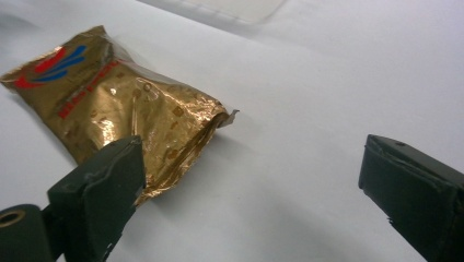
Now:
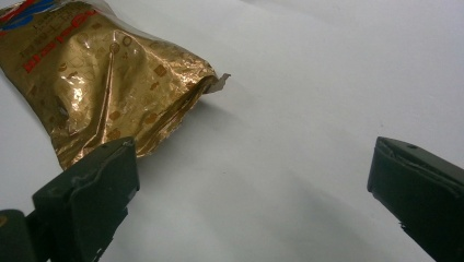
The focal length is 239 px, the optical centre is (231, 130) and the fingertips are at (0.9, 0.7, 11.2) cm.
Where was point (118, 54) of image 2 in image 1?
[140, 98]
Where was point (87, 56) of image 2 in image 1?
[113, 102]
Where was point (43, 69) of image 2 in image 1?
[76, 115]
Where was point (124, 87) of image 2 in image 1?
[147, 128]
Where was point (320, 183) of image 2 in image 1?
[324, 203]
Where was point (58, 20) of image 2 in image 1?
[89, 74]
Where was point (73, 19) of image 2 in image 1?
[100, 70]
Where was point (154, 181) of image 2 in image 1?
[178, 210]
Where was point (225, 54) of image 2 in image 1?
[232, 87]
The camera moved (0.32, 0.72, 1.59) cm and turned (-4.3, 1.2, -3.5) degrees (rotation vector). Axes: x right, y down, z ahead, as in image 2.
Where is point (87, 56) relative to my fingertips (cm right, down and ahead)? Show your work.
Match in image 1: (113, 102)
Lens distortion: small
Corrected for the turn = (113, 102) rotated by (4.3, -1.2, 3.5) degrees = (108, 76)
Parallax in x = 108 − 87 = 21 px
Pixels from centre = 108 − 231 = -123 px
Depth = (focal length × move right − pixels from centre × move ahead) ÷ parallax = (239 × 0.32 − (-123) × 1.59) ÷ 21 = (76.48 − (-195.57)) ÷ 21 = 272.05 ÷ 21 = 13.0 cm
Right of the camera ≈ -8.0 cm
Down from the camera ≈ -4.1 cm
From the fingertips = (right, down, depth) − fingertips = (-8.0, -4.1, 13.0) − (0.9, 0.7, 11.2) = (-8.9, -4.8, 1.8) cm
Would closing now pinch that exact spot? no
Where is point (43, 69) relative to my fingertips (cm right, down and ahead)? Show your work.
Match in image 1: (76, 115)
Lens distortion: small
Corrected for the turn = (76, 115) rotated by (4.3, -1.2, 3.5) degrees = (69, 87)
Parallax in x = 69 − 43 = 26 px
Pixels from centre = 69 − 231 = -162 px
Depth = (focal length × move right − pixels from centre × move ahead) ÷ parallax = (239 × 0.32 − (-162) × 1.59) ÷ 26 = (76.48 − (-257.58)) ÷ 26 = 334.06 ÷ 26 = 12.8 cm
Right of the camera = (x − centre x) × depth ÷ focal length = (43 − 231) × 12.8 ÷ 239 = -10.1 cm
Down from the camera = (y − centre y) × depth ÷ focal length = (69 − 130) × 12.8 ÷ 239 = -3.3 cm
From the fingertips = (right, down, depth) − fingertips = (-10.1, -3.3, 12.8) − (0.9, 0.7, 11.2) = (-11.0, -4.0, 1.6) cm
Would closing now pinch that exact spot? no
